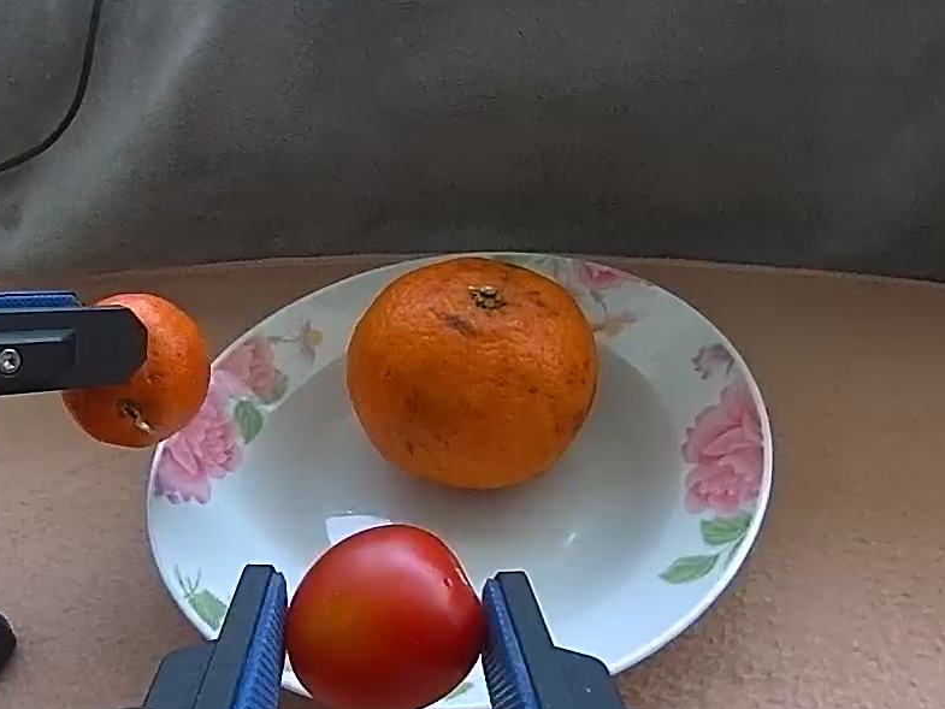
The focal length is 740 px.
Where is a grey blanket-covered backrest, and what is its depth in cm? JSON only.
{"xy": [781, 36], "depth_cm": 19.5}
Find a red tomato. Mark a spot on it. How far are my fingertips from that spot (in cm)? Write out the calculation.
Where the fingertips would meet: pixel (381, 607), depth ≈ 12.9 cm
Red tomato: pixel (387, 618), depth ≈ 10.6 cm
Forward = object depth − fingertip depth = 10.6 − 12.9 = -2.3 cm
Right of the fingertips ≈ 0.1 cm
Down from the fingertips ≈ -0.5 cm
Distance = √(forward² + right² + down²) = √((-2.3)² + 0.1² + (-0.5)²) = 2.4 cm
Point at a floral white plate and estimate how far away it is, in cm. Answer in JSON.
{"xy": [642, 525], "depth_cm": 18.8}
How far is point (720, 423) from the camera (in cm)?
19.3
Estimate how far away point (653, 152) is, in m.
0.243
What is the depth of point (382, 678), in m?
0.105
